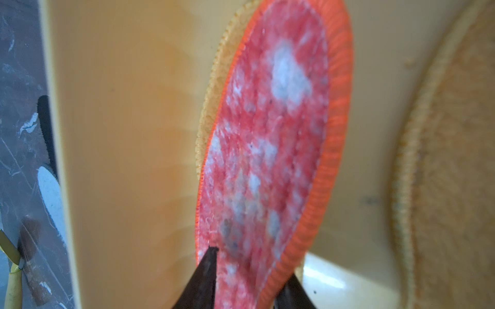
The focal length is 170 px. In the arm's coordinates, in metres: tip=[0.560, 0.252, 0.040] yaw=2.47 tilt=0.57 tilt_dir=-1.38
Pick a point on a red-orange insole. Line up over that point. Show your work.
Red-orange insole: pixel (270, 165)
Where the gripper would land: (242, 254)
Offset right in the picture ≈ 0.017 m
Offset up in the picture ≈ 0.048 m
Picture right, in the arm's axes = (cos(yaw), sin(yaw)) = (cos(2.47), sin(2.47)) = (-0.783, 0.622)
Picture up, in the arm's axes = (-sin(yaw), cos(yaw)) = (-0.622, -0.783)
Move = offset right × picture right + offset up × picture up = 0.017 × (-0.783, 0.622) + 0.048 × (-0.622, -0.783) = (-0.043, -0.027) m
Target = tip + move = (0.560, 0.252) + (-0.043, -0.027) = (0.517, 0.225) m
Distance to move = √((-0.043)² + (-0.027)²) = 0.051 m
Lined up before moving (within 0.02 m)? 0.051 ≥ 0.02, so no
